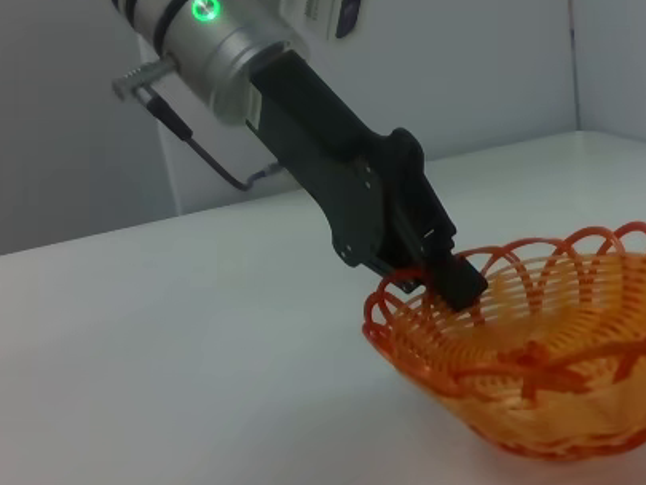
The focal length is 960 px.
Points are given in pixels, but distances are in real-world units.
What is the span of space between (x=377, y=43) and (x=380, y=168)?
19.45 inches

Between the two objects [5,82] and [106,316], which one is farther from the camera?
[5,82]

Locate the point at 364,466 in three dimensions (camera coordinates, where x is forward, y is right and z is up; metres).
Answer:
(0.398, 0.017, -0.092)

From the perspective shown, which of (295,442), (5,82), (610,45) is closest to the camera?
(295,442)

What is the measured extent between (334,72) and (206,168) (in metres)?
0.142

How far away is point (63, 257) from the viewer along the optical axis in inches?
30.61

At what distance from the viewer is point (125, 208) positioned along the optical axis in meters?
1.205

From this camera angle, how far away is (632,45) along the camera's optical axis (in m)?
0.826

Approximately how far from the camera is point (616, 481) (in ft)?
1.173

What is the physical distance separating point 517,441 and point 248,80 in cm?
18.3

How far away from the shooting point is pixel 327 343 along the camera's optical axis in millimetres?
527

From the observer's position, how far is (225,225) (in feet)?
2.608

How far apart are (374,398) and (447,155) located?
49.4 centimetres

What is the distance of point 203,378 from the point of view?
50.9 centimetres

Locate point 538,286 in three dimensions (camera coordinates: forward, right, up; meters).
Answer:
(0.436, 0.098, -0.020)

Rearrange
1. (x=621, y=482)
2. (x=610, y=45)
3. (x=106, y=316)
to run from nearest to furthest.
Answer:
(x=621, y=482) → (x=106, y=316) → (x=610, y=45)

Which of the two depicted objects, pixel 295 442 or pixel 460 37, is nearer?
pixel 295 442

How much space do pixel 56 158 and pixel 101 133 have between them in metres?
0.059

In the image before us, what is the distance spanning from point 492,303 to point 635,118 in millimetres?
483

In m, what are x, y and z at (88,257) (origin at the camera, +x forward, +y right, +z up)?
(0.766, -0.179, -0.012)

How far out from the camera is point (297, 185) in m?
0.878

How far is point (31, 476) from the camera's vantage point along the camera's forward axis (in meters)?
0.440

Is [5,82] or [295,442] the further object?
[5,82]
